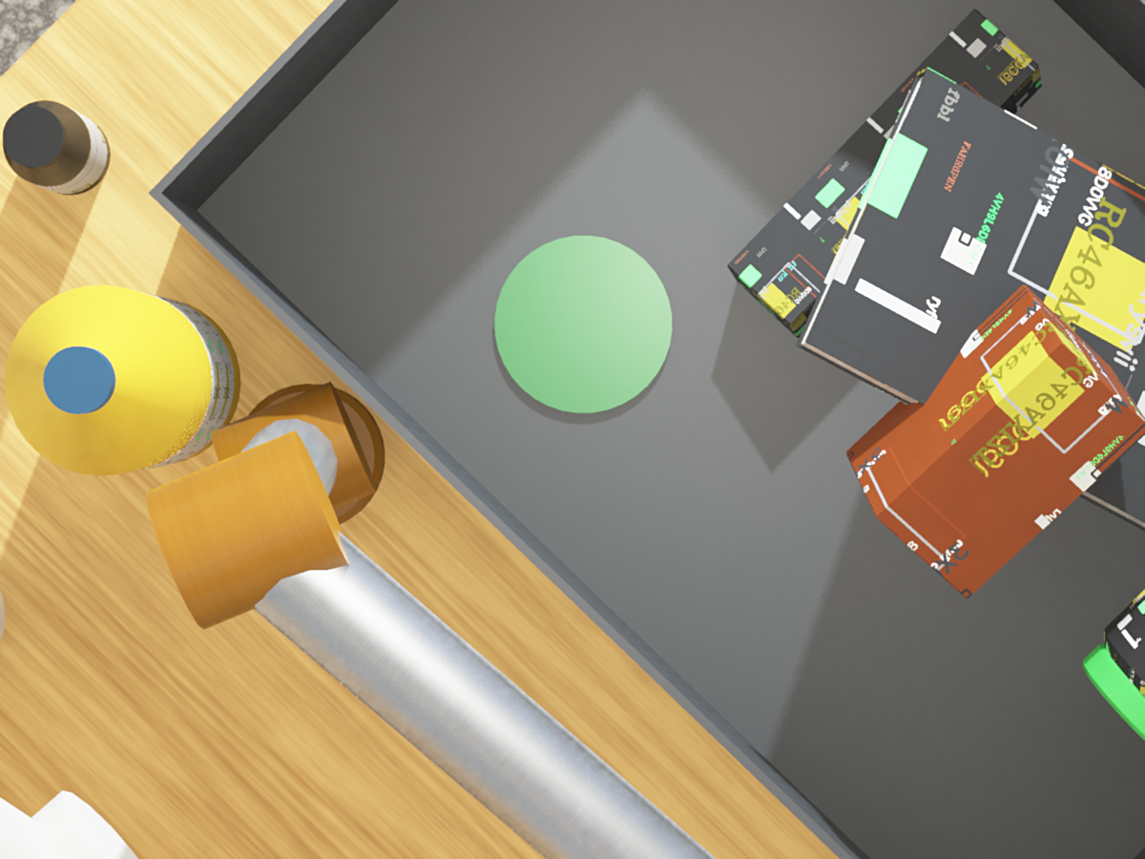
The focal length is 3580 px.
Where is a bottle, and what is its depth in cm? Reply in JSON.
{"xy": [55, 148], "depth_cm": 174.9}
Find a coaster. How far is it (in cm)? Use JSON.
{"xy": [583, 324], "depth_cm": 187.7}
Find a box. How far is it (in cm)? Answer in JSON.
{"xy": [997, 443], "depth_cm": 168.4}
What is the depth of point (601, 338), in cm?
187.7
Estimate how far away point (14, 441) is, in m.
1.883
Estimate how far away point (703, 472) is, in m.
1.882
